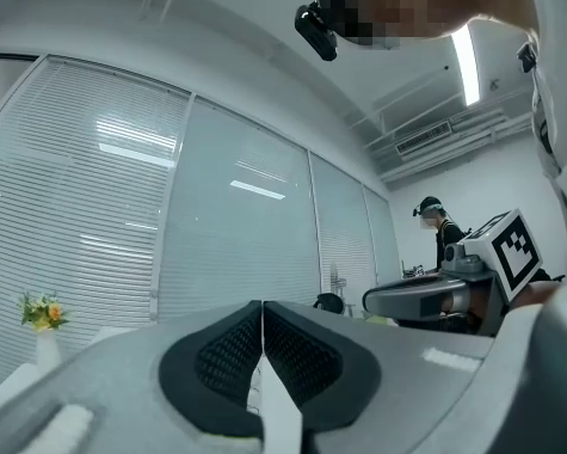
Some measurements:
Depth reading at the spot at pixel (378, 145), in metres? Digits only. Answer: 2.89
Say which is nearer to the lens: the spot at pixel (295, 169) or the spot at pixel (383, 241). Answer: spot at pixel (295, 169)
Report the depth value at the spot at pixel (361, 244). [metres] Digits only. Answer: 1.91
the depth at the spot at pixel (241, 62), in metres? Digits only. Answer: 1.32
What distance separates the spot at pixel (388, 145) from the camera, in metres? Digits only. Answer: 2.80
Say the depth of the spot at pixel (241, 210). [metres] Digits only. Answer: 1.01
